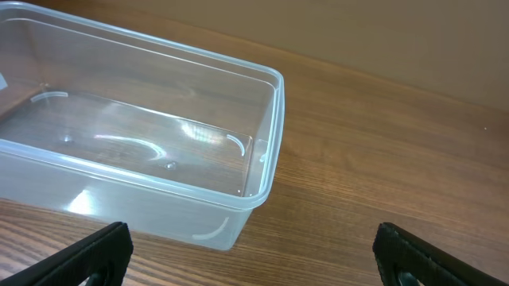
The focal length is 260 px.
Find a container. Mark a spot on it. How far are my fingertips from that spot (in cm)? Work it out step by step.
Where the fingertips would meet: pixel (252, 235), depth ≈ 9.5 cm
Container: pixel (141, 115), depth ≈ 33.6 cm
Ahead = object depth − fingertip depth = 33.6 − 9.5 = 24.1 cm
Right of the fingertips ≈ -14.7 cm
Down from the fingertips ≈ -7.1 cm
Distance = √(ahead² + right² + down²) = √(24.1² + (-14.7)² + (-7.1)²) = 29.1 cm
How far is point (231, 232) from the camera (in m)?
0.198
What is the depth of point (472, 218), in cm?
32.9
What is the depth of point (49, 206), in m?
0.226
